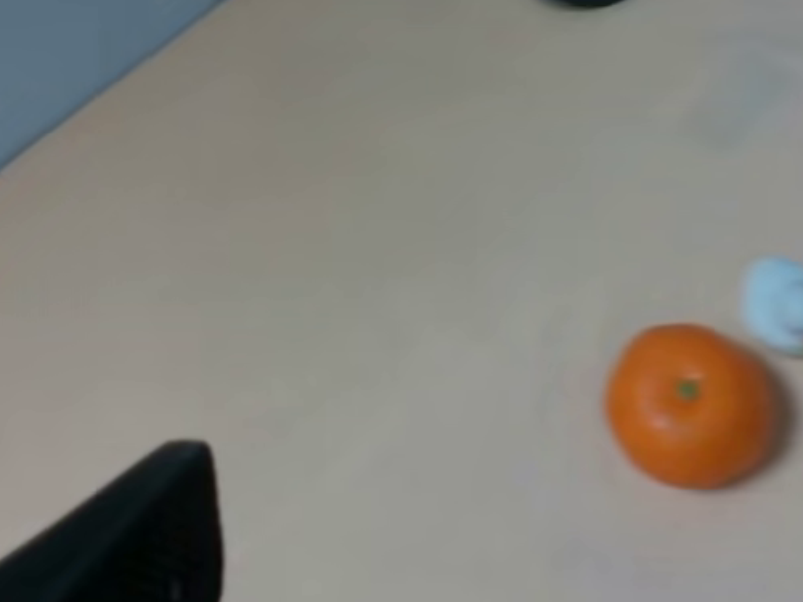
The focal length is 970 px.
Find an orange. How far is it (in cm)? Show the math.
Pixel: (692, 402)
Opposite edges: (615, 367), (771, 451)
Size in pixels = sqrt((771 - 615)**2 + (451 - 367)**2) = 177 px
Real size ~ 8.0 cm
Depth = focal length * real size / size in pixels = 970 * 8.0 / 177 = 43.8 cm
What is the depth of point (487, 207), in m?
0.543
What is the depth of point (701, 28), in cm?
56.9
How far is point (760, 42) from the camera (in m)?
0.558
